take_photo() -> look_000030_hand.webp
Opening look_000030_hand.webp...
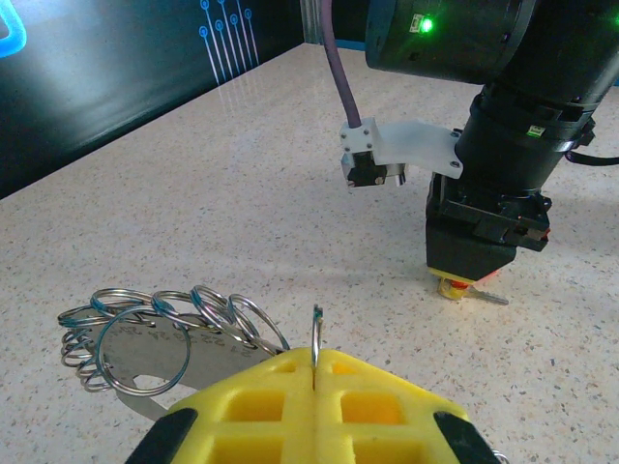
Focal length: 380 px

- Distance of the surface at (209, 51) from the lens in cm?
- 66.8 cm
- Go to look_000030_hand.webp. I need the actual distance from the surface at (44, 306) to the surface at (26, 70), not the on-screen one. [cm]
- 32.8 cm
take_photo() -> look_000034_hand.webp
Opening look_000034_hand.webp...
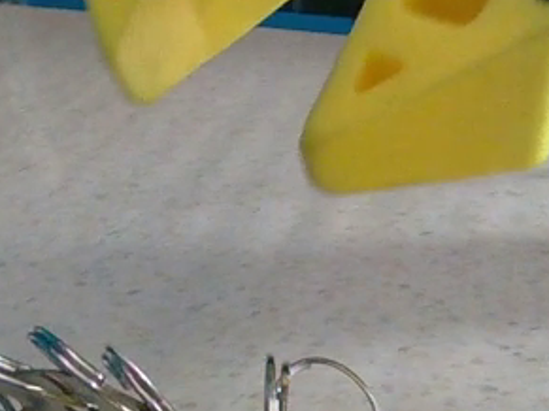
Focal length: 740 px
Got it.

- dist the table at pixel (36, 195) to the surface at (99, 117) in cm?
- 11.1 cm
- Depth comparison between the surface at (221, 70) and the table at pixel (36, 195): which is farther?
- the surface at (221, 70)
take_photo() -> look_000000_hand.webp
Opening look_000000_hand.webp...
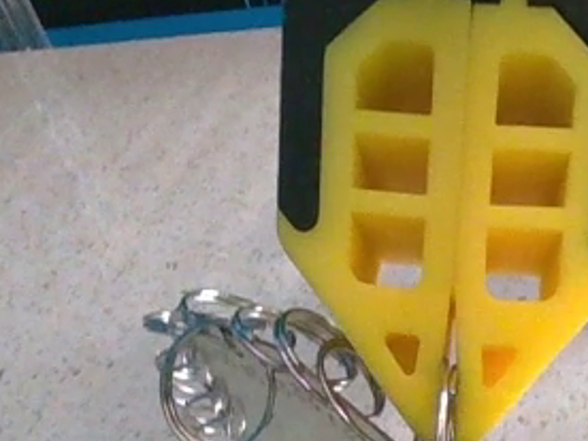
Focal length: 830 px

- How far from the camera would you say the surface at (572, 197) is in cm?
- 10.8 cm
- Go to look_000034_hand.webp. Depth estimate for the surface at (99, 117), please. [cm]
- 56.6 cm
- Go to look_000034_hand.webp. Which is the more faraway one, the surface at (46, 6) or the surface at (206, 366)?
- the surface at (46, 6)
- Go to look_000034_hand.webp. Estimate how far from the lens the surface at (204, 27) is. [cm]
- 12.8 cm
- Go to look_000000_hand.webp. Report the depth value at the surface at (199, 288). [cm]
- 46.9 cm
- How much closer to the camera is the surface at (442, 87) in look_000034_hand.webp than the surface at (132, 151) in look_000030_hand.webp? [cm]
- 44.9 cm
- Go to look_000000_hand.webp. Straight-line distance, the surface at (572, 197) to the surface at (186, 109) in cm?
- 56.1 cm
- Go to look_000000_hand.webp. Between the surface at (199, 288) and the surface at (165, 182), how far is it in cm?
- 12.4 cm
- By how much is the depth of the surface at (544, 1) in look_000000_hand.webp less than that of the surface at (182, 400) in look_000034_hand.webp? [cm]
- 22.2 cm
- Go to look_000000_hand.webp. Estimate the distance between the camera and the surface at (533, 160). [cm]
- 11.0 cm
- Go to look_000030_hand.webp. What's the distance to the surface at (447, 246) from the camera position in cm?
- 25.2 cm
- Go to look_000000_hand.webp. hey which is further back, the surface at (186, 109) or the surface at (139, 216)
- the surface at (186, 109)
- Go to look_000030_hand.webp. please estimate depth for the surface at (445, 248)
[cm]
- 25.5 cm
